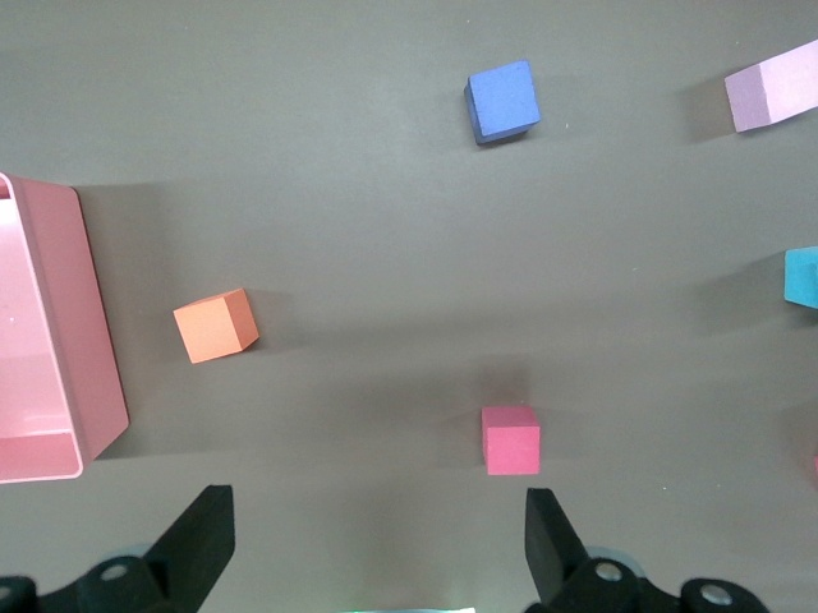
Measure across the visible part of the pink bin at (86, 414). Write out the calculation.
Physical size ≈ 31.8 cm
Edge pixels: (63, 187), (63, 478)
Apparent size = 478 - 187 = 291 px
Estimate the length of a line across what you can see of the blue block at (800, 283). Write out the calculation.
Physical size ≈ 6.1 cm
Edge pixels: (800, 249), (800, 304)
Apparent size = 304 - 249 = 55 px
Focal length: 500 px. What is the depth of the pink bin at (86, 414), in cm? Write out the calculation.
Distance from the camera = focal length × physical size / apparent size = 500 × 31.8 / 291 = 54.6 cm
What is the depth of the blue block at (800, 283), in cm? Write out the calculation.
Distance from the camera = focal length × physical size / apparent size = 500 × 6.1 / 55 = 55.5 cm
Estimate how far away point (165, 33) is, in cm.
52.8
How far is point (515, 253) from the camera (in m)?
0.567
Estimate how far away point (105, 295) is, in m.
0.591
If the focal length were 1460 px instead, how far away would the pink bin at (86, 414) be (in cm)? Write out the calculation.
Distance from the camera = focal length × physical size / apparent size = 1460 × 31.8 / 291 = 159.5 cm
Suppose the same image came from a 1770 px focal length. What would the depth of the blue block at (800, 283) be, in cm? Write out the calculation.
Distance from the camera = focal length × physical size / apparent size = 1770 × 6.1 / 55 = 196.3 cm
